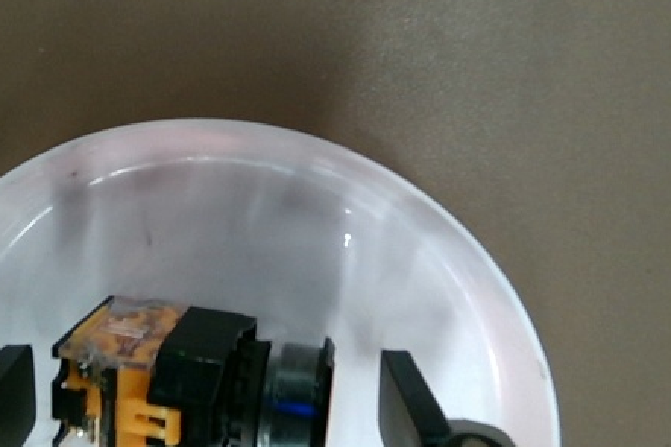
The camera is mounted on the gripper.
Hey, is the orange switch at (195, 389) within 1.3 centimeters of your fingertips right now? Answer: nope
